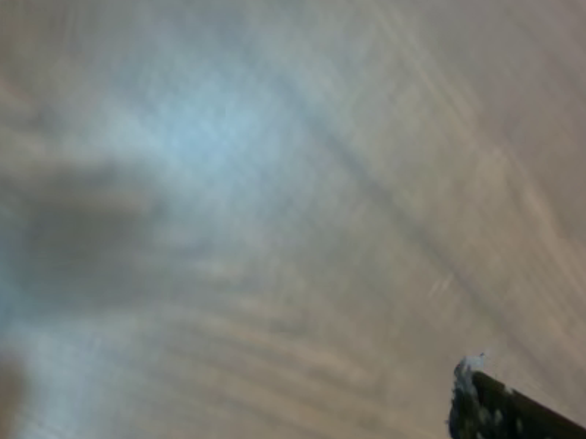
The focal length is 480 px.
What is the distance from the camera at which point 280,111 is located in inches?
9.68

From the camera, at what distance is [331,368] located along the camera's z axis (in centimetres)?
29.3

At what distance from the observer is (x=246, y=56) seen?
0.763 feet

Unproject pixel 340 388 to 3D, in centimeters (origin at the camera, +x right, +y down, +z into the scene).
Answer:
(2.8, 10.4, 29.9)

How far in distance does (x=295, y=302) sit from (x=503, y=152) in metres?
0.162

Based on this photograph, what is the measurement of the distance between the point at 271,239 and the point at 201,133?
0.224ft

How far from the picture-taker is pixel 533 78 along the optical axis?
1.032ft

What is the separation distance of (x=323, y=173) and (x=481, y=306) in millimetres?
154

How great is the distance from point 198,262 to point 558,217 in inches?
9.92

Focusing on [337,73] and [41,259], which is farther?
[337,73]

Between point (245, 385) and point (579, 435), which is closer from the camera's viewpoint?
point (579, 435)

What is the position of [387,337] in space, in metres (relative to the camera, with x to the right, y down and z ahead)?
(0.057, 0.074, 0.306)

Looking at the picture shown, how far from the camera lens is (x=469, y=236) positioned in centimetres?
31.8

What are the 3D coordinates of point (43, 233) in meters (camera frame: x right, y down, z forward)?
(-0.116, 0.006, 0.207)

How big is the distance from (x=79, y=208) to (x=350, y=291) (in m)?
0.160

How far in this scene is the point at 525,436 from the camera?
0.079 m

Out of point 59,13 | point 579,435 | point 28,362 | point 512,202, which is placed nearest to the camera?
point 579,435

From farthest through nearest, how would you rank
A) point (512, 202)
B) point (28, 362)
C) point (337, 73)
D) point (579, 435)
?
point (512, 202)
point (337, 73)
point (28, 362)
point (579, 435)

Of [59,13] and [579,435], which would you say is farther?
[59,13]

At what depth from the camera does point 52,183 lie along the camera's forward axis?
0.670ft

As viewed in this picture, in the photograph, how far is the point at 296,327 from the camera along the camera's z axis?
27.6 cm

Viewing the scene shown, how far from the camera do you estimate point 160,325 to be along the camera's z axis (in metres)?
0.240

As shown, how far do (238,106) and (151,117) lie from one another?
0.044 meters
